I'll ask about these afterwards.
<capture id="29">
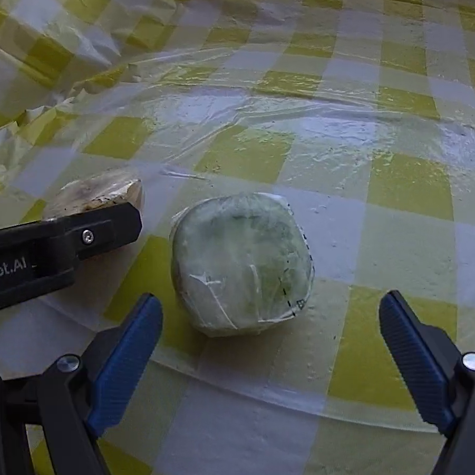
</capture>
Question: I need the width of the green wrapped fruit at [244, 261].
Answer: around 5.7 centimeters

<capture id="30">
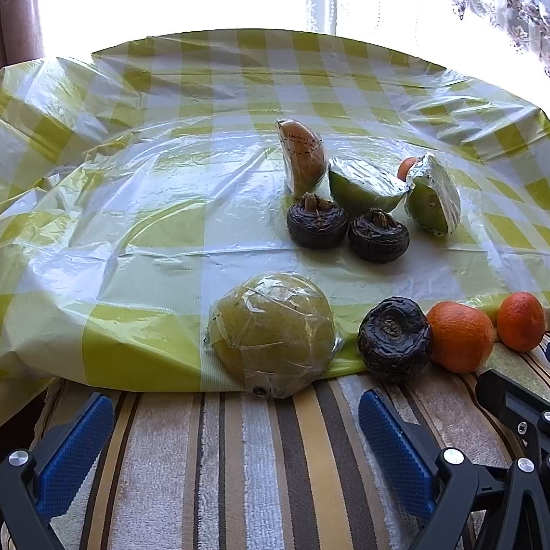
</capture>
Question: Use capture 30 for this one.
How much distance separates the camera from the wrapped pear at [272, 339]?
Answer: around 11.6 centimeters

